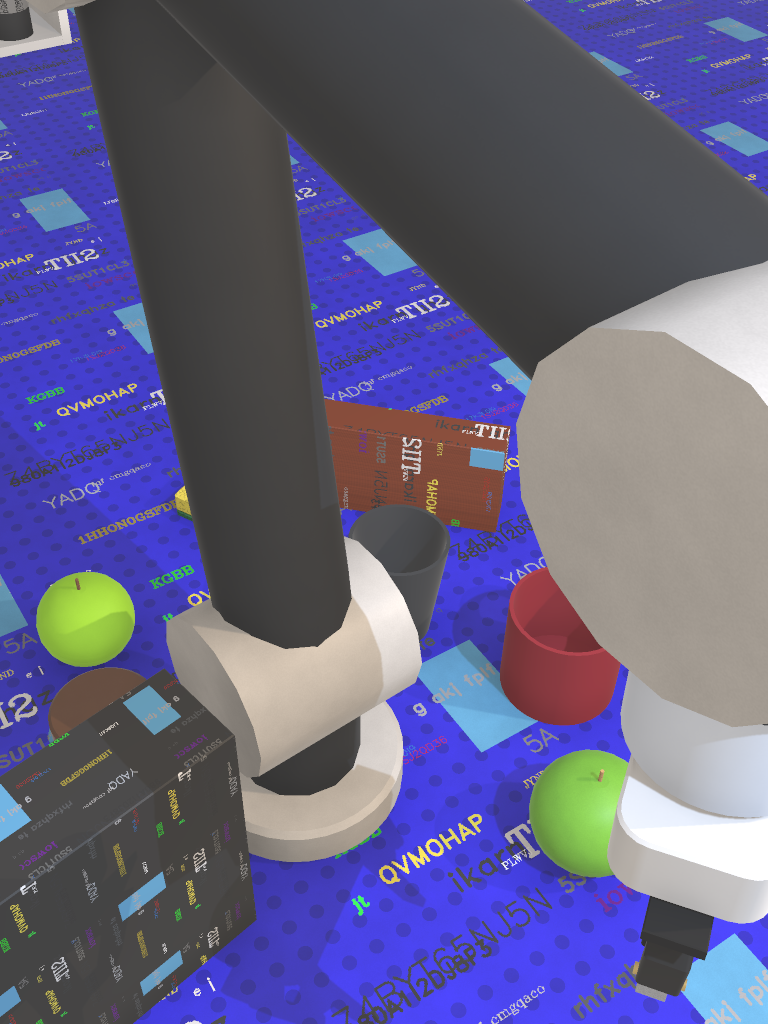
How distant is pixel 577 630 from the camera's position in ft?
2.928

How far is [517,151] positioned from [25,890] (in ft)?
1.321

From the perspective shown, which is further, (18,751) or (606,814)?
(18,751)

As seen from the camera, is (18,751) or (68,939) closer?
(68,939)

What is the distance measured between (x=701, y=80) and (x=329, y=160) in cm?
150.2

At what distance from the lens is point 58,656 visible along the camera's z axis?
847mm

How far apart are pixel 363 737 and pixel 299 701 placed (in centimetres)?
14.0

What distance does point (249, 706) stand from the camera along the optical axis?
0.649 meters

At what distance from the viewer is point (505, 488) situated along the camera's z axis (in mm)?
1034

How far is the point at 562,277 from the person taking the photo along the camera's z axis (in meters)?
0.313

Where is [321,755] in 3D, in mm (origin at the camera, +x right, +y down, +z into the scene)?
(-40, 155, 733)

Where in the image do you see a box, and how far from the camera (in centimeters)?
(418, 462), 95.5 centimeters

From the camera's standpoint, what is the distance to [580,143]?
0.319 meters

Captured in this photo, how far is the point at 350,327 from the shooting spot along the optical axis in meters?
1.215

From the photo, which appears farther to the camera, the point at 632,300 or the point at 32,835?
the point at 32,835

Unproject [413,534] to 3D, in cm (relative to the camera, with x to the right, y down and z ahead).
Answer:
(2.3, 1.7, 89.0)

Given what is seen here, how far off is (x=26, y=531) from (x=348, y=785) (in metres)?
0.394

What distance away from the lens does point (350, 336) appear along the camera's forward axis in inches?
47.37
